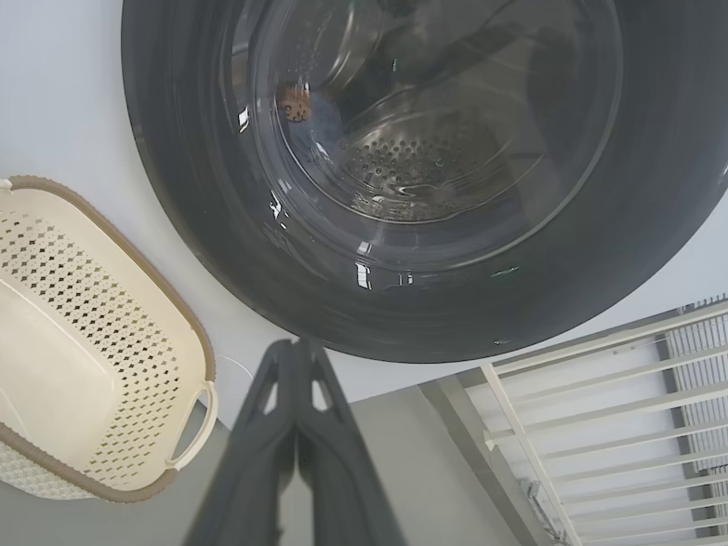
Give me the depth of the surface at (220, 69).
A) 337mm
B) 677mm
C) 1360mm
A
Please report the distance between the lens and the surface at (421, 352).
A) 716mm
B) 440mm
B
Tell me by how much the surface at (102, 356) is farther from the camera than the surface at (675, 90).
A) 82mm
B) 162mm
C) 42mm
B
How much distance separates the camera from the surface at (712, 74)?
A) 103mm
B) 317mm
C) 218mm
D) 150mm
B
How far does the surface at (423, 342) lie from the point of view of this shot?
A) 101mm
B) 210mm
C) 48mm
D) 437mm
D
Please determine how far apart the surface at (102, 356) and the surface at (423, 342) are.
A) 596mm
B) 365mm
B
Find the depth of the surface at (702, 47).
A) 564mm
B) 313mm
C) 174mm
B
